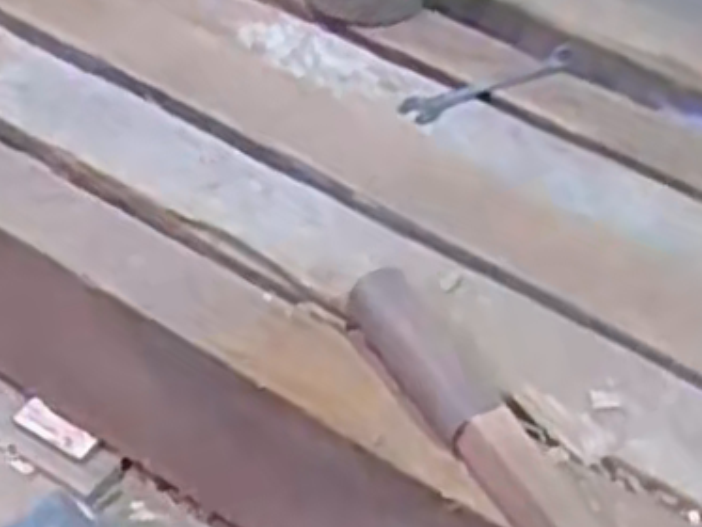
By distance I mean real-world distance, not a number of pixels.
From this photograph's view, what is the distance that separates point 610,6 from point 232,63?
367mm

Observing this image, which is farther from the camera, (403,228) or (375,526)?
(403,228)

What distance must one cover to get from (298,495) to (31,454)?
7.04 inches

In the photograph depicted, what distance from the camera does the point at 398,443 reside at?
2.141 feet

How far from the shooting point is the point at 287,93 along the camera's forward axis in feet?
2.86

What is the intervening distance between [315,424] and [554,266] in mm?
206

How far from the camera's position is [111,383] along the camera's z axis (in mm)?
752

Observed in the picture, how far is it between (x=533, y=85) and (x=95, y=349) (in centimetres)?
36.0

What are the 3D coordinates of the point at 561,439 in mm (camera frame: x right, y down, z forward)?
(109, 92, 662)

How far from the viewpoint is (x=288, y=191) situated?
2.557ft

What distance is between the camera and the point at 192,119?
32.16 inches

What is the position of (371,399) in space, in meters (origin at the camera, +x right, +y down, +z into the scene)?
(0.010, 0.073, 0.673)

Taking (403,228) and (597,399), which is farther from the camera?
(403,228)

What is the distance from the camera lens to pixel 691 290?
2.551 ft

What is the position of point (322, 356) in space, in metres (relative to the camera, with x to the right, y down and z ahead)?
(-0.016, 0.051, 0.690)

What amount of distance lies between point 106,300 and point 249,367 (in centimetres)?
10.4

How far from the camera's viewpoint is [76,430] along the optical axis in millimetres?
769

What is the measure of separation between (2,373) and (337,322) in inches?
9.35

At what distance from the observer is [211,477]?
73.7 centimetres

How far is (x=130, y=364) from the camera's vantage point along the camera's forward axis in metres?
0.73
